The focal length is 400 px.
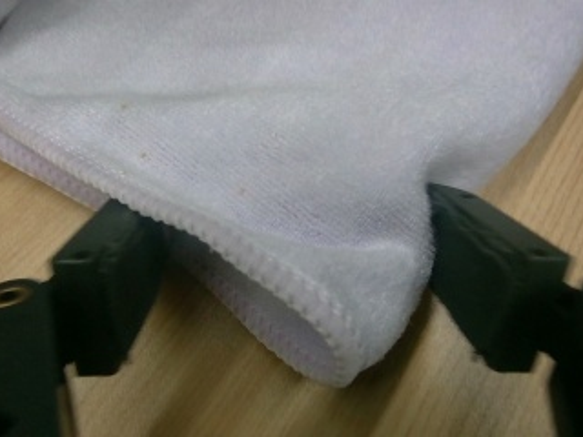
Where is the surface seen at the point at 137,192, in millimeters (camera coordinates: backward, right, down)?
(-80, -32, -6)

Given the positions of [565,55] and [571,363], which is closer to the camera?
[571,363]

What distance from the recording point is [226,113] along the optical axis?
0.095 m

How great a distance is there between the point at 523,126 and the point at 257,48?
0.075 metres

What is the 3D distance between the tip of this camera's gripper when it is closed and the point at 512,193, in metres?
0.064

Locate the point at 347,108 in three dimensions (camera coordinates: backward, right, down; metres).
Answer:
(-0.101, 0.014, -0.028)

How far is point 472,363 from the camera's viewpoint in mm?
99

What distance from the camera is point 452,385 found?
9.7 cm

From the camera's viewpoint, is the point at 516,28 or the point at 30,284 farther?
the point at 516,28

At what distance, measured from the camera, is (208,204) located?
0.278 ft

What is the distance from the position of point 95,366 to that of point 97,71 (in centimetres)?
8.0

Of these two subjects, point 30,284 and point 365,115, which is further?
point 365,115

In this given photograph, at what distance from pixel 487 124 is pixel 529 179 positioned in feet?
0.105

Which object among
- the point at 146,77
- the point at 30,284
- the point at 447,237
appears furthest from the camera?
the point at 146,77

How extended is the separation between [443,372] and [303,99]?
7.6 cm

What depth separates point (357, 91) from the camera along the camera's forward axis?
0.105 m

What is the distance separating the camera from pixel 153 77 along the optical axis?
10.7 centimetres

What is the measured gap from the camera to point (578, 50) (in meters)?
0.122

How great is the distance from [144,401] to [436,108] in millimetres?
100

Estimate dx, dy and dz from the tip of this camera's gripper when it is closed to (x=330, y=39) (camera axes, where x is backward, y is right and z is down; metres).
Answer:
(-0.006, 0.010, -0.055)

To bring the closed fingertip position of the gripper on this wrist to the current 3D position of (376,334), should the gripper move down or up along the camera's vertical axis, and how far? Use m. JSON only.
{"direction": "down", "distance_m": 0.021}

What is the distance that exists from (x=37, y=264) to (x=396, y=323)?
0.297 ft

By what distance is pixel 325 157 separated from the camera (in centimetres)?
9.2

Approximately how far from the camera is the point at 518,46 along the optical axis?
11.8cm

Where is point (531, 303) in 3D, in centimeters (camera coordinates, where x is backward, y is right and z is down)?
(-6.7, 3.9, 1.4)

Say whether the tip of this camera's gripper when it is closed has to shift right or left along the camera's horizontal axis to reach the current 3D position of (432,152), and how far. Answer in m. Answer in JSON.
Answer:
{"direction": "right", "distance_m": 0.031}

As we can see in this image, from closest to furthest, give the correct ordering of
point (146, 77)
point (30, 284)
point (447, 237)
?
point (30, 284) < point (447, 237) < point (146, 77)
